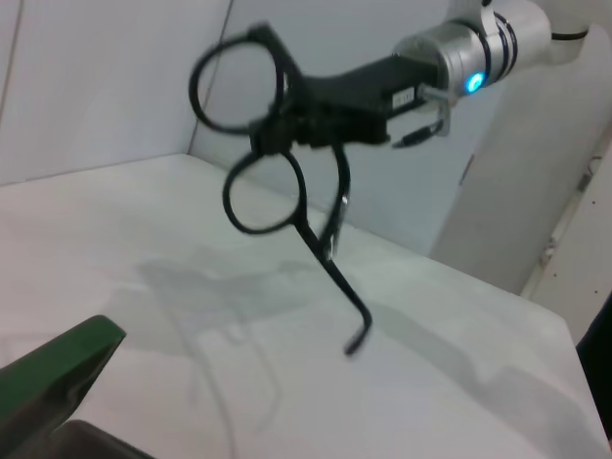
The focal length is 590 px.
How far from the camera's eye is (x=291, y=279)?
0.607 m

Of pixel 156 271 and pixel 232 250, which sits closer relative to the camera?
pixel 156 271

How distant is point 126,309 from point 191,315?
5.0cm

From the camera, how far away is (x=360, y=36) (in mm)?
804

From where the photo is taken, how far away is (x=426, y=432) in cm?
43.6

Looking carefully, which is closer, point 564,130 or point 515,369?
point 515,369

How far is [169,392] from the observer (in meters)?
0.376

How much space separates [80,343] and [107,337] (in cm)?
1.5

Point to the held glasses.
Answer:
(263,194)

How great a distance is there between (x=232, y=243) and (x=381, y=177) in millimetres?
289

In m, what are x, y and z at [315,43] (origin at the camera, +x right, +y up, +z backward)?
(0.013, 0.257, -0.824)

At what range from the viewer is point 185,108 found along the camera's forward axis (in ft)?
2.801

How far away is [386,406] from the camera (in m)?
0.448

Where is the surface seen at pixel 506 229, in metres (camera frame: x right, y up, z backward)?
(0.653, 0.002, -1.953)

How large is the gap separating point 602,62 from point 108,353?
1850 mm

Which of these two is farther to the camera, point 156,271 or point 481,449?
point 156,271

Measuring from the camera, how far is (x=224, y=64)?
872mm

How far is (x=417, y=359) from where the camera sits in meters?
0.538
